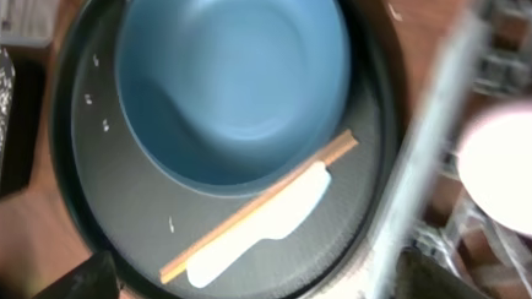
**Question:** If the image is split into two equal columns numbered 0 and 1 from the right, which holds the round tray at x=140, y=217, column 0 or column 1?
**Answer:** column 1

**Question:** Would turning the camera right swing it away from or toward the round tray at x=140, y=217?
**Answer:** away from

